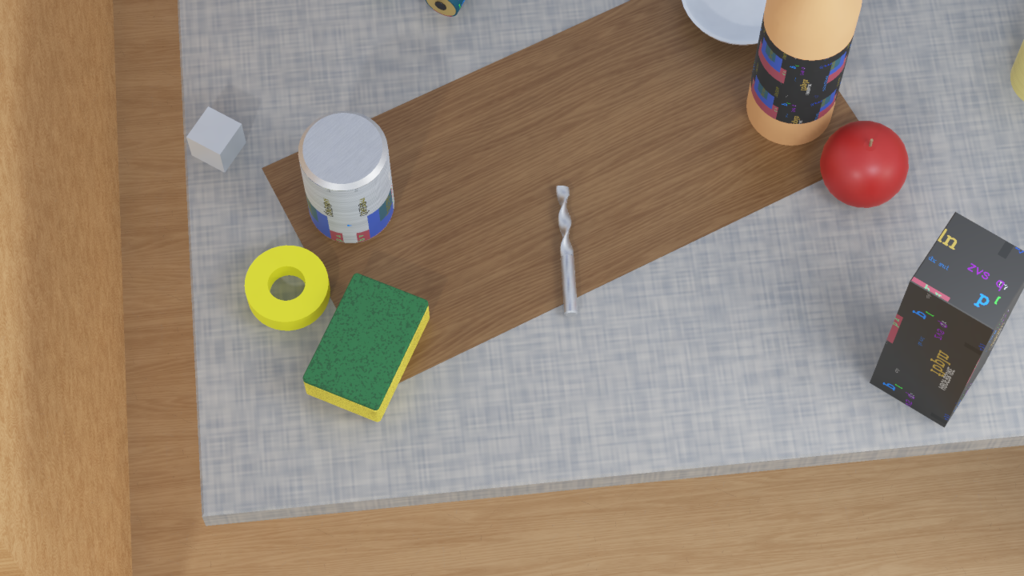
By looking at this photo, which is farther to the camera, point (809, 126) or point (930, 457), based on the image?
point (930, 457)

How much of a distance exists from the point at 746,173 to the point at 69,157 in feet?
2.56

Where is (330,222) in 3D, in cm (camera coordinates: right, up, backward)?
(-15.3, 5.6, -186.6)

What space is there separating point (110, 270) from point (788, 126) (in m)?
0.96

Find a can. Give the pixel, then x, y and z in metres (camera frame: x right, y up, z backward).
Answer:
(346, 176), at (-0.135, 0.091, -1.806)

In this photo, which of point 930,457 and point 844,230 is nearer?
point 844,230

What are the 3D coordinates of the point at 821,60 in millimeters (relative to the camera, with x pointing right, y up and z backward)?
(253, 186, -1805)

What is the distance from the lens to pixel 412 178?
1928 mm

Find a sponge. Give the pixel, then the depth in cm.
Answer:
(366,347), 182.7 cm

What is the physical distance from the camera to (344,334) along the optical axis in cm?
183.2

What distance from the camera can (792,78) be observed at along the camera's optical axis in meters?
1.83

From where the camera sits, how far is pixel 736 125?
1.95 meters

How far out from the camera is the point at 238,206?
1.92m

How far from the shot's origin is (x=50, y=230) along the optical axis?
216.2 cm

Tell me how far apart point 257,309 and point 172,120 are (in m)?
0.92

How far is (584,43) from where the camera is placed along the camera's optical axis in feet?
6.50

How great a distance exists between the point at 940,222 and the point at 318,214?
0.54 m

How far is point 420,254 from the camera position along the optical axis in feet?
6.23
